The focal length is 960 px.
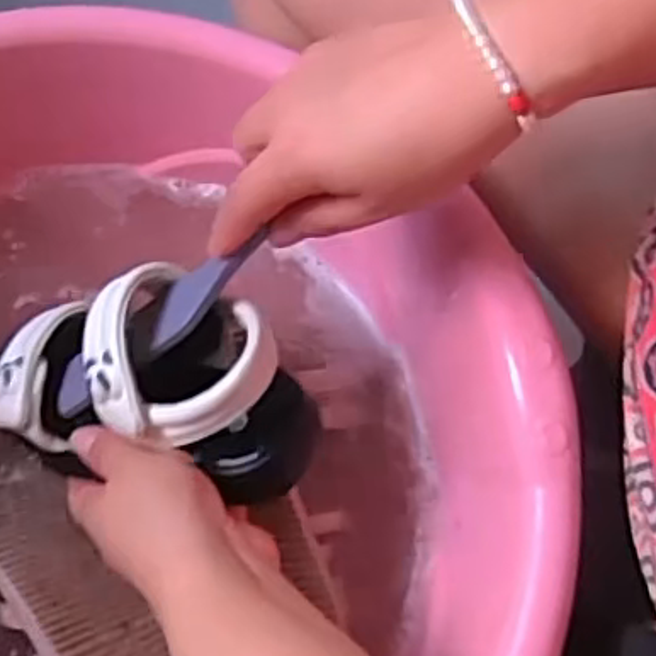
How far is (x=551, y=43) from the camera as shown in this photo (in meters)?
0.343

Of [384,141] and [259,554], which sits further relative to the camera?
[259,554]

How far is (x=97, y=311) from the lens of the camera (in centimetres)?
47.2

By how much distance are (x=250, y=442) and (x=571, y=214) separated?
0.197m

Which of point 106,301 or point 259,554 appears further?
point 106,301

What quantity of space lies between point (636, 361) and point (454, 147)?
5.18 inches

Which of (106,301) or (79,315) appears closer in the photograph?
(106,301)

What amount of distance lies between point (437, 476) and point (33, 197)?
0.298 metres

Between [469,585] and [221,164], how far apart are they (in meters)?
0.276

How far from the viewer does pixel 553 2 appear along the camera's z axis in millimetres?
350

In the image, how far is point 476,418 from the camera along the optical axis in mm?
476

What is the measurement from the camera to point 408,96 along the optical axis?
13.87 inches

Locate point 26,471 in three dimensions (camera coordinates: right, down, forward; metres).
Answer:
(-0.169, 0.080, 0.530)

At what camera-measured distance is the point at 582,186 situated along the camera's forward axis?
484mm

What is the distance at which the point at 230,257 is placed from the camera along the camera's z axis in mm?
440

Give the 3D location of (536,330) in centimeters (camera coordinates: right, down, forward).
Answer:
(9.3, 0.0, 44.8)

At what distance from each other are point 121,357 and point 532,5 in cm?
23.8

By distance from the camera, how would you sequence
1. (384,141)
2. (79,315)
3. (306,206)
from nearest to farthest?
(384,141) < (306,206) < (79,315)

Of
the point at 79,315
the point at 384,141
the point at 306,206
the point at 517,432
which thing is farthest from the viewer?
the point at 79,315

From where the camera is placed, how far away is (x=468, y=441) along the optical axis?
0.483 meters

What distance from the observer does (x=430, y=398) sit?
53.3 centimetres

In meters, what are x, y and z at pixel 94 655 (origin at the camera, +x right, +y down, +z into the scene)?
(-0.114, 0.158, 0.473)

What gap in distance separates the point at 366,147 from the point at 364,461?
9.76 inches
